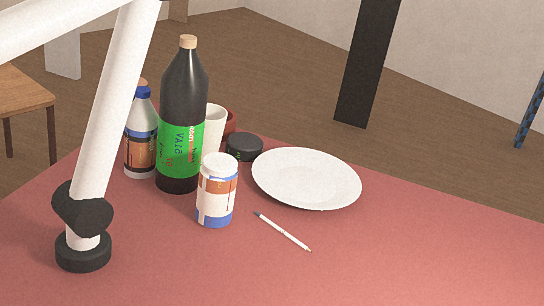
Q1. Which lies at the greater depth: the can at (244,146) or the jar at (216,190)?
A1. can

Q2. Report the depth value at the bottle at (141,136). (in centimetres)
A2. 106.2

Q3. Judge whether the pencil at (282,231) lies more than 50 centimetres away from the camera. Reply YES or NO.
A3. YES

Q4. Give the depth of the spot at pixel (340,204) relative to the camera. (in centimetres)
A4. 110.9

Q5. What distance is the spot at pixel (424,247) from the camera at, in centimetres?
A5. 106.6

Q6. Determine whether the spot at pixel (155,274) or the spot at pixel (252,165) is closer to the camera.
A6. spot at pixel (155,274)

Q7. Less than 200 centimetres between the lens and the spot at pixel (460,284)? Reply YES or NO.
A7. YES

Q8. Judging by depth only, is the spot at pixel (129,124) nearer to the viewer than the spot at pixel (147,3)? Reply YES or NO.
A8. NO

